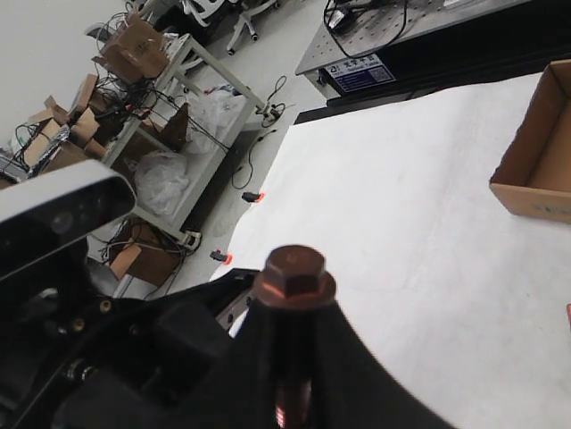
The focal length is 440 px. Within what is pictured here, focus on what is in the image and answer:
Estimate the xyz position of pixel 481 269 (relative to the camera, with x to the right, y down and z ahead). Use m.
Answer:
(0.186, 0.070, 0.426)

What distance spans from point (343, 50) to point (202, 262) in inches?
73.00

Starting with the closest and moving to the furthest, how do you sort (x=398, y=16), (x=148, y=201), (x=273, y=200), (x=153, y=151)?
(x=398, y=16) → (x=273, y=200) → (x=148, y=201) → (x=153, y=151)

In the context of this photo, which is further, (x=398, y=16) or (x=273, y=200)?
(x=273, y=200)

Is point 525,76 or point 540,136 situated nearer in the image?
point 540,136

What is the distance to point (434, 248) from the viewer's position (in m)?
0.477

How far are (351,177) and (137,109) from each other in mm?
2070

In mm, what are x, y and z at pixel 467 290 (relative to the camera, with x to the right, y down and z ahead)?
(172, 89, 424)

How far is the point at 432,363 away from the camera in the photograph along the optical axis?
0.410 m

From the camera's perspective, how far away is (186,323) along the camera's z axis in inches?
6.06

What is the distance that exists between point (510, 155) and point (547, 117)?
0.219 ft

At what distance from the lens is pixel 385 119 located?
66.2 cm

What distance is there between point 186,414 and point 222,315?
0.112 metres

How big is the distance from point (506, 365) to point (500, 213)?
150 mm

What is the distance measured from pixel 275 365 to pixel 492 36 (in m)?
0.598

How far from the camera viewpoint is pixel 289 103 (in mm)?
2750

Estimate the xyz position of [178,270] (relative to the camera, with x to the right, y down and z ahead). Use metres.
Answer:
(-0.638, 0.427, 2.559)

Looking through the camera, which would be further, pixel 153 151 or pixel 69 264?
pixel 153 151

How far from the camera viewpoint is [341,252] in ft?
1.883

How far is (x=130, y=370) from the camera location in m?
0.153

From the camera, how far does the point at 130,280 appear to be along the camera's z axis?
2884 mm

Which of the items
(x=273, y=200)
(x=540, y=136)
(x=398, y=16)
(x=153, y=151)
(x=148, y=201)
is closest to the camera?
(x=540, y=136)

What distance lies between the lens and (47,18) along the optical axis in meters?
3.953
